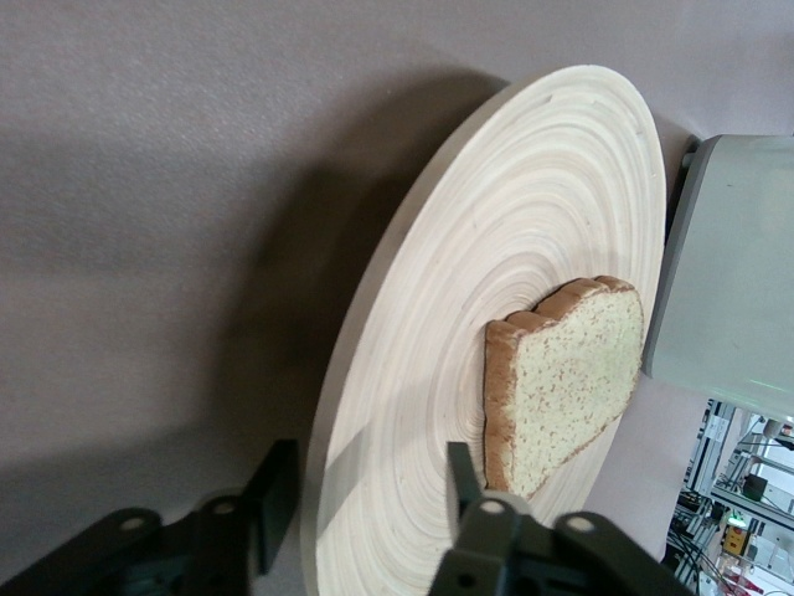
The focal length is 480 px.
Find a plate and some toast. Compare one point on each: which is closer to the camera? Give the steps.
Plate: at (521, 225), depth ≈ 22.4 cm
Toast: at (571, 385), depth ≈ 28.1 cm
Compare the depths: 22.4 < 28.1
Closer to the camera: plate
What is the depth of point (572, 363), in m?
0.276
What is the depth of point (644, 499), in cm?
75.0
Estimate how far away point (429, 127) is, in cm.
19.1
